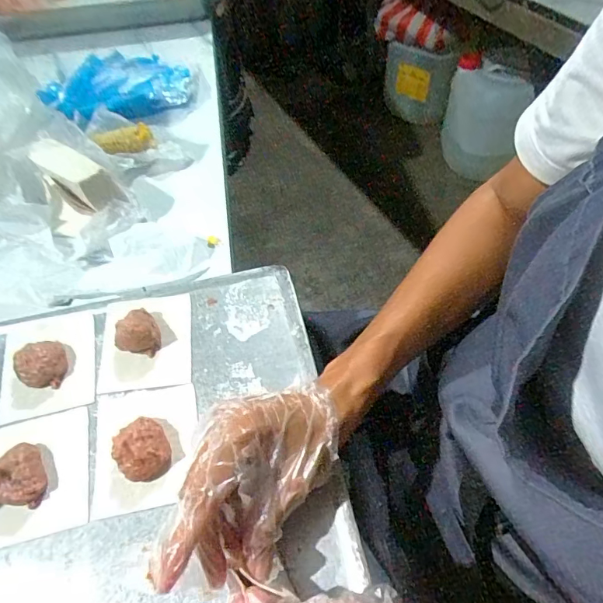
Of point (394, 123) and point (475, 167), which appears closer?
point (475, 167)

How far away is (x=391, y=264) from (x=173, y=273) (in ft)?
3.35

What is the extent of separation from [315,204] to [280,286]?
1089 mm

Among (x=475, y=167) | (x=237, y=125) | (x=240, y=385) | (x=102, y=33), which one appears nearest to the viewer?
(x=240, y=385)

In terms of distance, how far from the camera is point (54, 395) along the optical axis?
13.46 inches

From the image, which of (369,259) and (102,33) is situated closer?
(102,33)

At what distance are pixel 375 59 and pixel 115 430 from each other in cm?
171.9

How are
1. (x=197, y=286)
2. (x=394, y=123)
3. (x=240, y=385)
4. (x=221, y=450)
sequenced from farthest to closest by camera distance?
(x=394, y=123), (x=197, y=286), (x=240, y=385), (x=221, y=450)

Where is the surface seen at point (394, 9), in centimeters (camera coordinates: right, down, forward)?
(30.3, -95.3, 142.9)

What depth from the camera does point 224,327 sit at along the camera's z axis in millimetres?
370

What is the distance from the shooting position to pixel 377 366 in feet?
0.94

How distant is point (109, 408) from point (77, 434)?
0.03m

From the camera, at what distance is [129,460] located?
29.3 cm

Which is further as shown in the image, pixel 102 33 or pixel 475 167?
pixel 475 167

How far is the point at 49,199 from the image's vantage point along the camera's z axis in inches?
17.87

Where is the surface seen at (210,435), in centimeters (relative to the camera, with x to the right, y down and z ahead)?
(-5.2, 7.6, 24.8)

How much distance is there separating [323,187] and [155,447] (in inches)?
50.33

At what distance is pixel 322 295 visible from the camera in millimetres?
1260

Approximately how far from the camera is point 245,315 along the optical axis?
14.74 inches

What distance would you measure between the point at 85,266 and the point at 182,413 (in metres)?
0.18

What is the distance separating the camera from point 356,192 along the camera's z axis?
1.50m

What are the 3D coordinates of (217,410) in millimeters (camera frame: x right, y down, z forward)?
(-49, 63, 255)

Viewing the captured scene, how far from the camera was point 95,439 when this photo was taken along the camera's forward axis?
12.66 inches
